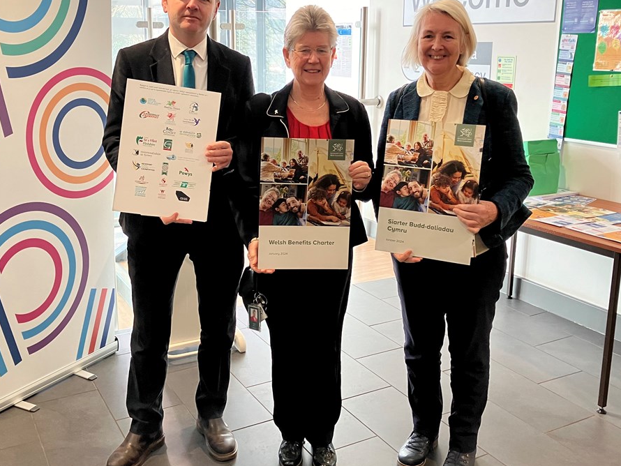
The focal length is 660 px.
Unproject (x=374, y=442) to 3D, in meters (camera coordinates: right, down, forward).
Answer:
(0.25, 0.84, 2.68)

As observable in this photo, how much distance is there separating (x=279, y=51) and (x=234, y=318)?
3.38 meters

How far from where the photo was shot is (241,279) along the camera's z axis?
7.57 ft

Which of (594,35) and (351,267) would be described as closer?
(351,267)

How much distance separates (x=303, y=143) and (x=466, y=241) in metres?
0.61

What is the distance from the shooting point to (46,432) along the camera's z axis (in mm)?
2678

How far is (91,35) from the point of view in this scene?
115 inches

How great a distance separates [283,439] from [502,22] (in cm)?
300

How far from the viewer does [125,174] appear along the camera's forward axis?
83.5 inches

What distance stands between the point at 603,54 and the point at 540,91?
481 millimetres

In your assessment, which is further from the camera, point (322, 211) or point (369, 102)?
point (369, 102)

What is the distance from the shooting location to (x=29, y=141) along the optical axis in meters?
2.76

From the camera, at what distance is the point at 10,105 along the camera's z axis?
2660 mm

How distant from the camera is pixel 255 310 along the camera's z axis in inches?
87.0

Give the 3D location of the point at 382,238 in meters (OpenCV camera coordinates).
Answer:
(0.24, 0.02, 2.20)

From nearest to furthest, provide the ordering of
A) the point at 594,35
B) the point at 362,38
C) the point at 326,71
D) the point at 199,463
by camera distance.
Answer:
the point at 326,71
the point at 199,463
the point at 594,35
the point at 362,38

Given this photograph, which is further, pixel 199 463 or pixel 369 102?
pixel 369 102

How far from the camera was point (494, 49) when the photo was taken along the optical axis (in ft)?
14.0

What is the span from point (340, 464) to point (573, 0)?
2821 millimetres

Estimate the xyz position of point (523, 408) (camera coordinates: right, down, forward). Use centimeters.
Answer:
(94, 77, 299)

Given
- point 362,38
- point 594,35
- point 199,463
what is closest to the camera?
point 199,463

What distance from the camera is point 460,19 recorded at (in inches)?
81.3

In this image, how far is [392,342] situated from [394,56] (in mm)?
2593
